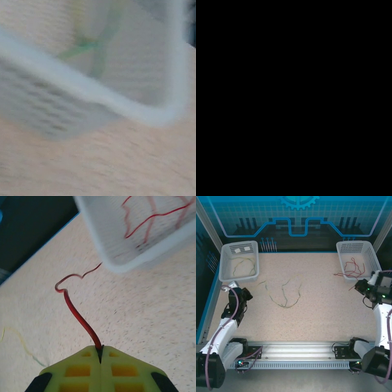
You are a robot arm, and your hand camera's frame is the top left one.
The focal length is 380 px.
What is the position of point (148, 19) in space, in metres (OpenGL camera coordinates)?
(0.040, 0.063, -0.329)

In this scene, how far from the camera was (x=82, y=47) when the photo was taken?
0.39 meters

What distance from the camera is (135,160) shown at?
0.35m

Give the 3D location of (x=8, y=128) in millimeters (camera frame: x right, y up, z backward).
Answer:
(-70, -24, -291)

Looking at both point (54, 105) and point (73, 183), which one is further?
point (73, 183)

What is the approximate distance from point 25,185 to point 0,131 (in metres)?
0.05

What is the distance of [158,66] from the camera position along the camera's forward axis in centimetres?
27.4

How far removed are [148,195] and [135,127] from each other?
0.07 meters

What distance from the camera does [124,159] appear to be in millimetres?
343

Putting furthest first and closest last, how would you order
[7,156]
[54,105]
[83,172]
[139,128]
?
[139,128] → [83,172] → [7,156] → [54,105]

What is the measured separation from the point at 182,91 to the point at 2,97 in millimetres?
117

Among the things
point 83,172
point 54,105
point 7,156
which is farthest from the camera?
point 83,172

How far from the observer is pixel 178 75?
26.0 centimetres

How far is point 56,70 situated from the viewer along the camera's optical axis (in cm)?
19.8

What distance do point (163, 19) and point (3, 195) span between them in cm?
18.0

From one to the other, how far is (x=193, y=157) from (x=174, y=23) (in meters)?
0.16

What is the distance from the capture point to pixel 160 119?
22.6 centimetres

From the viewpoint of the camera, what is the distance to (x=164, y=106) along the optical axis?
0.23 m

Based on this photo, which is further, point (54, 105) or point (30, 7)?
point (30, 7)

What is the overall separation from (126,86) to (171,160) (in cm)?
12.1

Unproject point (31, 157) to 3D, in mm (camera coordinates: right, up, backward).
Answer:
(-51, -46, -288)

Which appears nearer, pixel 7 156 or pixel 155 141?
pixel 7 156

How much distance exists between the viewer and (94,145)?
1.090ft
